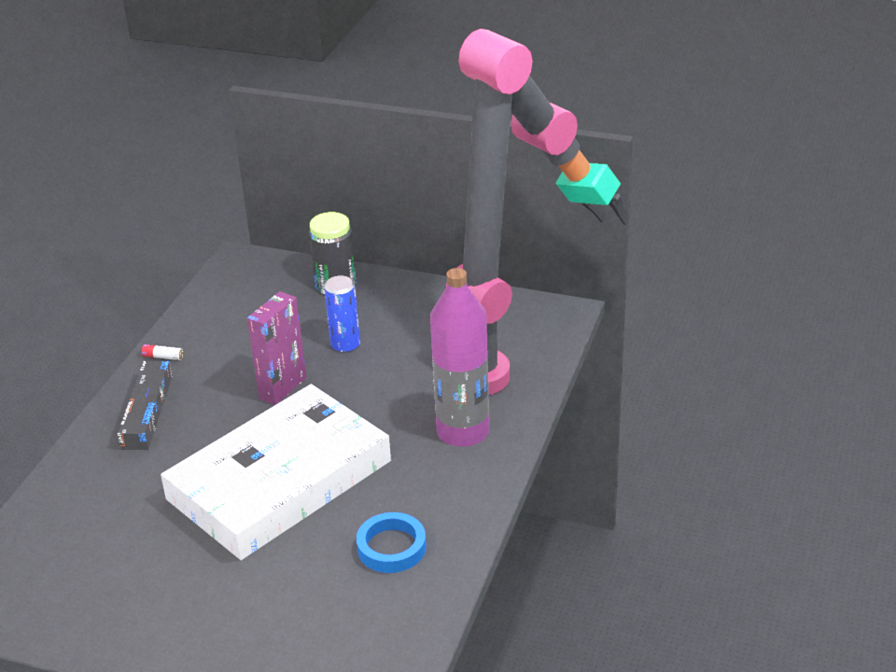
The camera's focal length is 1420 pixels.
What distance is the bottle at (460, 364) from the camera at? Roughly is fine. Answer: 2.2 metres.
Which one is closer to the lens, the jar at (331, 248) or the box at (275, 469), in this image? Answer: The box.
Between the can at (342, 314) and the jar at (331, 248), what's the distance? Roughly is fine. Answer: 0.2 metres.
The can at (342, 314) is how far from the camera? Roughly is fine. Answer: 2.5 metres.
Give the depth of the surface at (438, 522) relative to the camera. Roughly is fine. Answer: 2.2 metres.
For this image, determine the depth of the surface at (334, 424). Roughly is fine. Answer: 2.3 metres.
